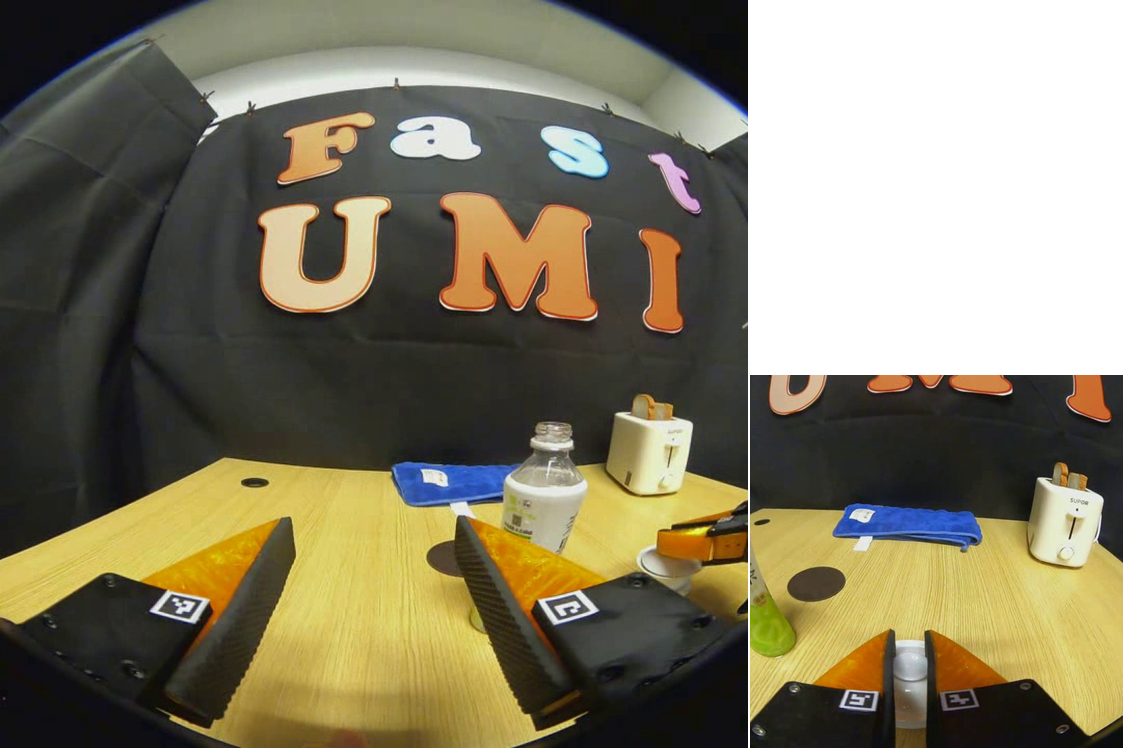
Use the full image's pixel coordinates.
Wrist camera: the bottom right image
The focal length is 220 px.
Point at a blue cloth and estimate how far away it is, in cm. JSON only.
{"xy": [905, 526], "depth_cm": 50.7}
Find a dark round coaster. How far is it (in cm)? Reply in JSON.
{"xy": [815, 583], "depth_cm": 31.7}
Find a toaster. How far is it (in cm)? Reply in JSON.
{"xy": [1065, 521], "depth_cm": 33.3}
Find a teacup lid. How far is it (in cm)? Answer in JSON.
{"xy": [910, 666], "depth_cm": 10.6}
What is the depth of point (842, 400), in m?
0.497
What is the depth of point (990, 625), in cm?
24.0
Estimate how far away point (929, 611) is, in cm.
27.3
